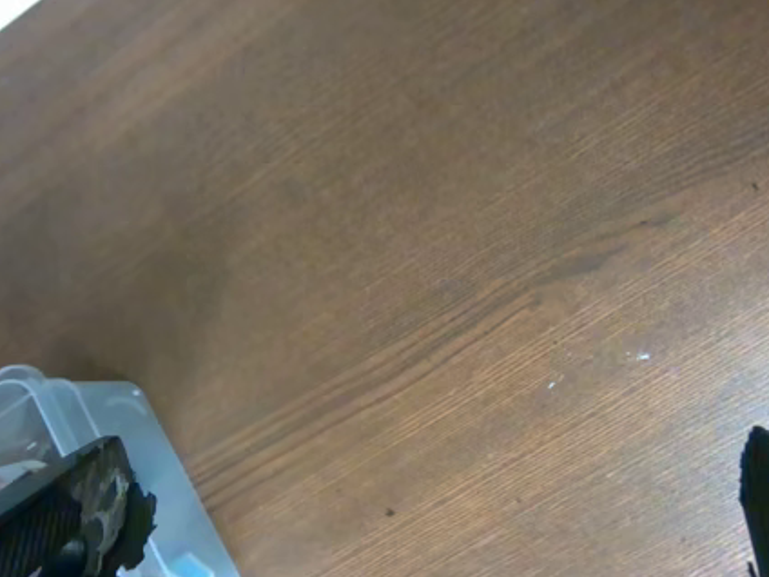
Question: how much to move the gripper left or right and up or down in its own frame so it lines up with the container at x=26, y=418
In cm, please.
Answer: 22.7 left, 15.6 down

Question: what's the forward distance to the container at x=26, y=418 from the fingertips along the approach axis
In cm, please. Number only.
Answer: 19.7

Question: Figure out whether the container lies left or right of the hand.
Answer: left

